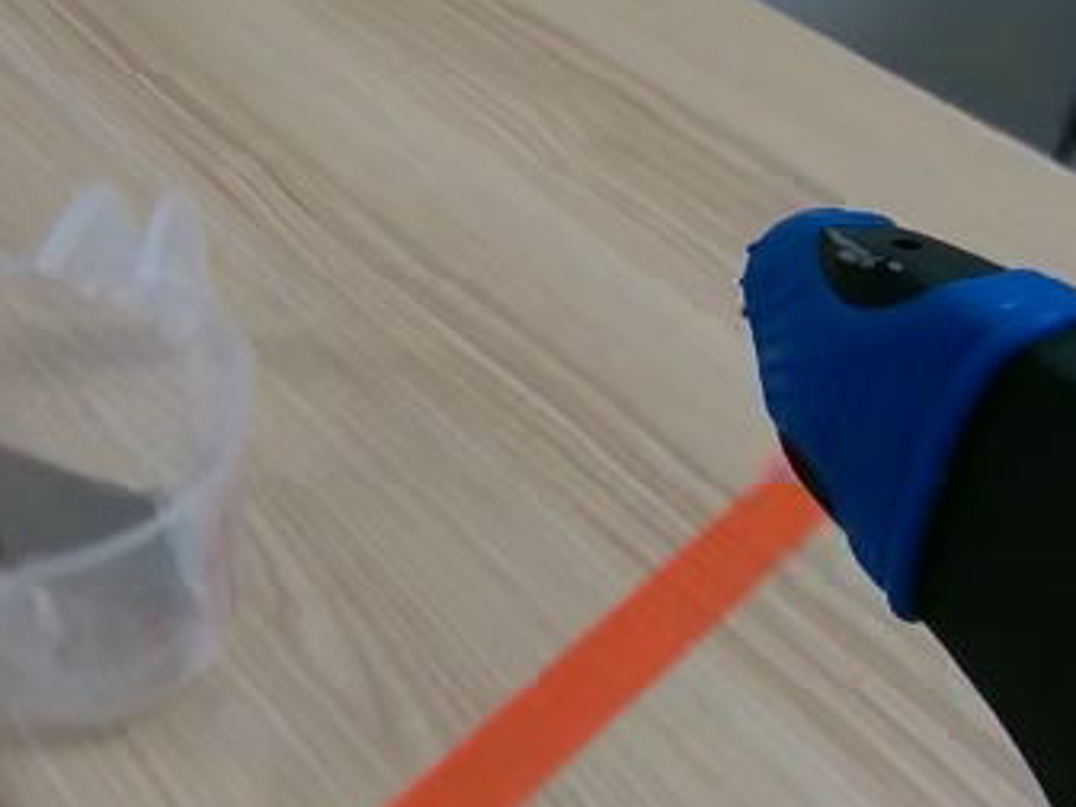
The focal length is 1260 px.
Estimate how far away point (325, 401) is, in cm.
37.9
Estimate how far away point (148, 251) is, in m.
0.310
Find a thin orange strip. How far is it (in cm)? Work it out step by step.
Position in the image: (485, 779)
Edge pixels: (479, 727), (537, 791)
Size in the image = √((537 - 479)² + (791 - 727)²) = 86 px
Real size ≈ 2.0 cm
Distance from the camera = focal length × real size / size in the image = 1260 × 2.0 / 86 = 29.3 cm
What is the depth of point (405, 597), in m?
0.333
